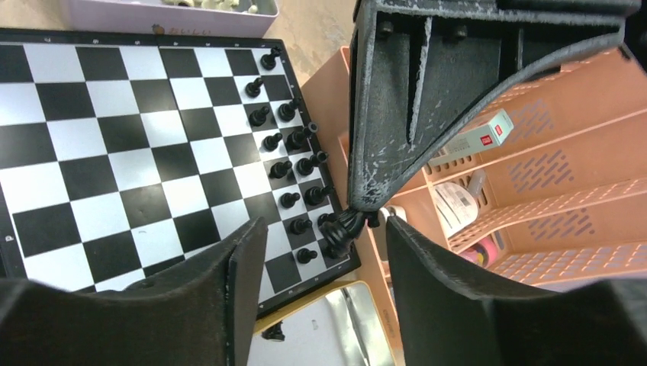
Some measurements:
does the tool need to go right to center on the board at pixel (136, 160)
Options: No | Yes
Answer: No
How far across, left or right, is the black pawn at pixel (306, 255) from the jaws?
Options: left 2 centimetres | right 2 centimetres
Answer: left 2 centimetres
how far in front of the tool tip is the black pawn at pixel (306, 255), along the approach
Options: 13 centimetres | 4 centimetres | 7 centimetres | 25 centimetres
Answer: 7 centimetres
